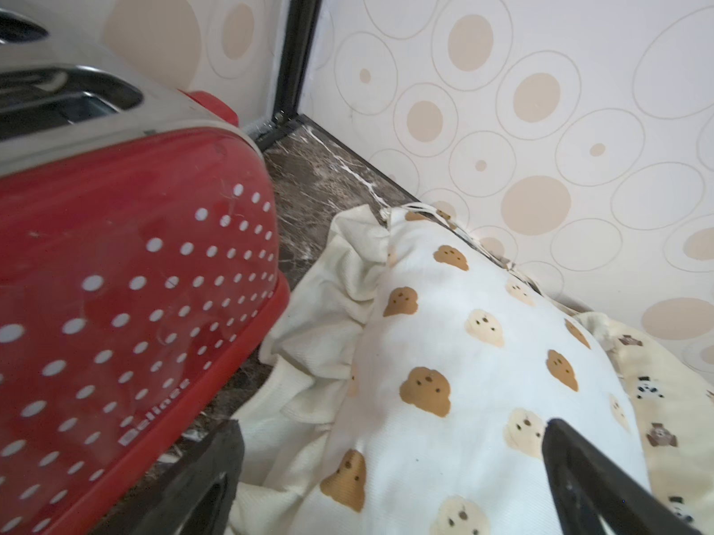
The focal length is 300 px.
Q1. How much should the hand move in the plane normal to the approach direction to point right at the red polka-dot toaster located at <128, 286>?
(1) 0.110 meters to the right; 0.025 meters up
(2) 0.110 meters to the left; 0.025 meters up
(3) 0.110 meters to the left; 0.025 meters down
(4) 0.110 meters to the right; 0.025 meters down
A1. (2)

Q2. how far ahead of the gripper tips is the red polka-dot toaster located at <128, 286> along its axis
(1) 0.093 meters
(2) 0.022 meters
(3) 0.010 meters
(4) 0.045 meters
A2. (4)

